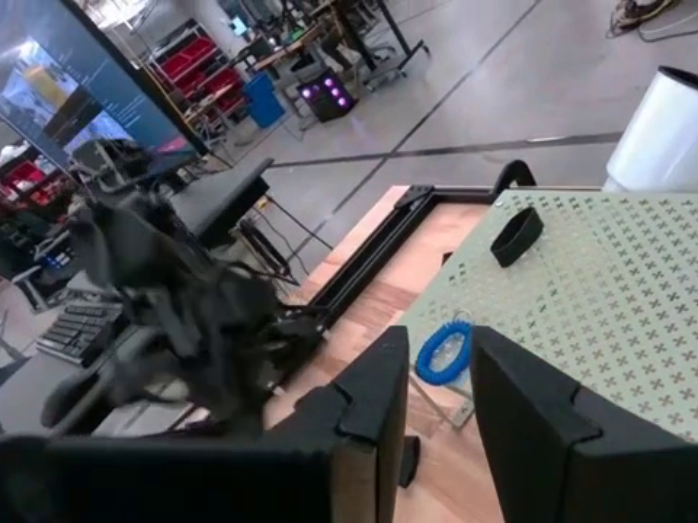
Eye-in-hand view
Operator: Who's closer to the camera, the spot at <377, 131> or the spot at <543, 459>?
Robot: spot at <543, 459>
Operator: checking depth order, the spot at <512, 390> or the spot at <639, 475> nearer the camera?
Robot: spot at <639, 475>
Operator: How far is the spot at <339, 195> from me, looking through this camera? Measure in centimetres.
Robot: 362
Operator: Estimate the camera's range to the spot at <333, 58>. Measure in centimetres.
Robot: 551
